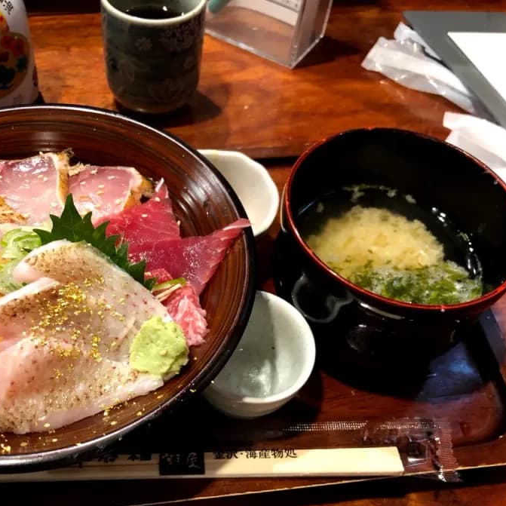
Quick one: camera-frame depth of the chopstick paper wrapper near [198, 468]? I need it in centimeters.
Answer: 30 cm
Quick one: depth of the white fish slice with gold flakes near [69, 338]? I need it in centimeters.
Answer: 31 cm
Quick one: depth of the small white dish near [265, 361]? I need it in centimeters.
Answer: 34 cm
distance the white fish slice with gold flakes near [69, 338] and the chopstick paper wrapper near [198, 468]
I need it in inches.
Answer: 3 in
